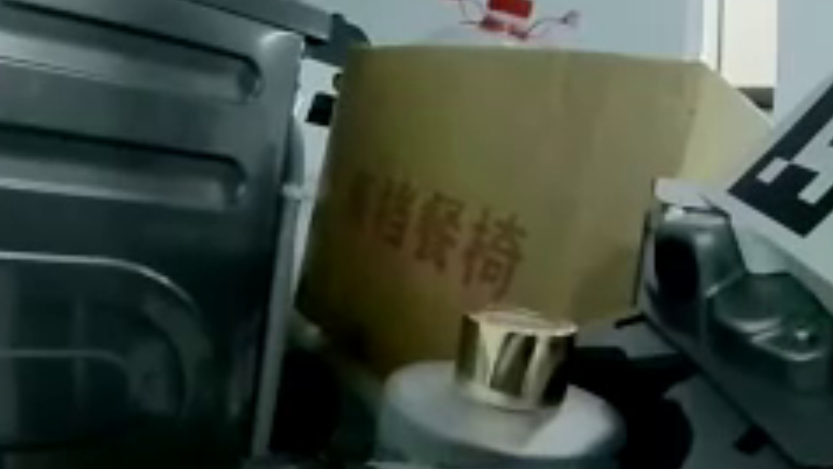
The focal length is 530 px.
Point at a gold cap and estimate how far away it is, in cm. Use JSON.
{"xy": [512, 355], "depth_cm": 13.1}
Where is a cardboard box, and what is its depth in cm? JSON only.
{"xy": [481, 173], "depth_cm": 58.3}
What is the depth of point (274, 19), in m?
0.469
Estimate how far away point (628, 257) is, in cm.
44.3
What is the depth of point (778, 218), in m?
0.116
